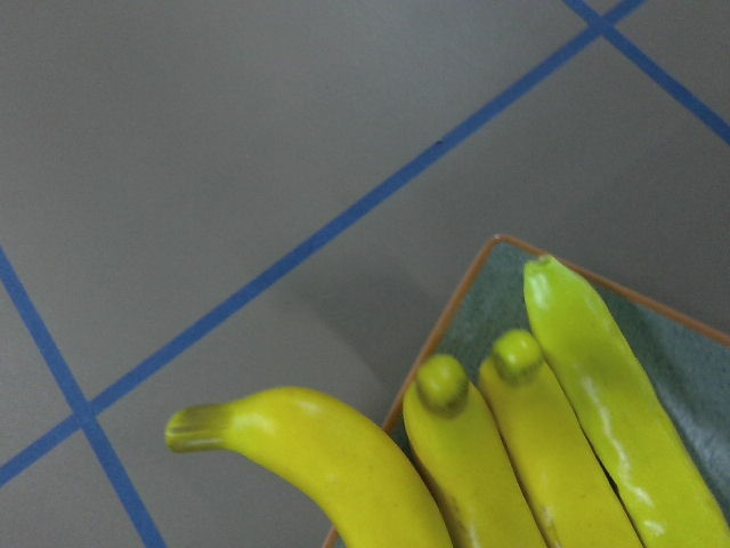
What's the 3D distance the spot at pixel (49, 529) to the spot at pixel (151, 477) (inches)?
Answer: 2.5 in
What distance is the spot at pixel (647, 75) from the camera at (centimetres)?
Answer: 33.4 cm
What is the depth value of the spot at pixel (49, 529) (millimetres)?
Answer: 294 mm
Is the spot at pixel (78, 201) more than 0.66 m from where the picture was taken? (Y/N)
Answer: N
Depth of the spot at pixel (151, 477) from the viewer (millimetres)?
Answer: 296 mm
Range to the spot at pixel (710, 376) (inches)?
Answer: 9.2 in
